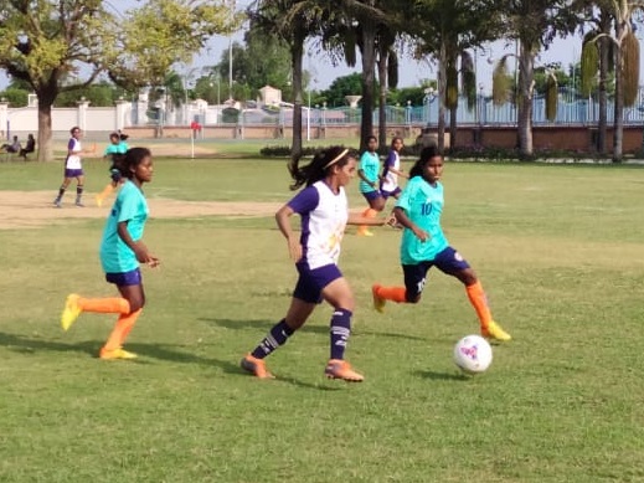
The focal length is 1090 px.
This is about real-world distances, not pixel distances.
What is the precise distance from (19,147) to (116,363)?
4661cm

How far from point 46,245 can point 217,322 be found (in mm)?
6925

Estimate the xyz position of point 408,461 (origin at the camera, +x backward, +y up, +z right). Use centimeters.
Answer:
(-554, -112, 44)

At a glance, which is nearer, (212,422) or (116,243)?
(212,422)

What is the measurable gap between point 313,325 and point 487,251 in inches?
230

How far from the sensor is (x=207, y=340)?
29.4 feet

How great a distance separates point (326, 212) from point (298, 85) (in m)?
44.2

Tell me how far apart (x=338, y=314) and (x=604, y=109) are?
4332 cm

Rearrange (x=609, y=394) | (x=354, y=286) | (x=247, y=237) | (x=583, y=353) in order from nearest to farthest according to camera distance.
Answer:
(x=609, y=394) → (x=583, y=353) → (x=354, y=286) → (x=247, y=237)

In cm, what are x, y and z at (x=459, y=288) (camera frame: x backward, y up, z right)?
(-1172, -51, 149)

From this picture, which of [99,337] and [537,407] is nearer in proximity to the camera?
[537,407]

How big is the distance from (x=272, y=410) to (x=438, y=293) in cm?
503

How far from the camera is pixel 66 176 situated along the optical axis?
950 inches

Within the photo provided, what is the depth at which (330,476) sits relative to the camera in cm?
531

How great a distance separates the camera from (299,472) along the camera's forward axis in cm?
537

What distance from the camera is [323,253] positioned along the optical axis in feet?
23.8

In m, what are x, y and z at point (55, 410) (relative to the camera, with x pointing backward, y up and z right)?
(-6.61, -1.03, -1.62)

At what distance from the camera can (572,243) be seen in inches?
621

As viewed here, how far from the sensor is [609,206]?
894 inches

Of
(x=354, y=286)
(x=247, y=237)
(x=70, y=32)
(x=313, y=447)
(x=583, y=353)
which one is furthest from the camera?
(x=70, y=32)

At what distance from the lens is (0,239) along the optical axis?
16.8 meters

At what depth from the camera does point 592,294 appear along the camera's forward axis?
36.3ft

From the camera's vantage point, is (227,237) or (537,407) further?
(227,237)
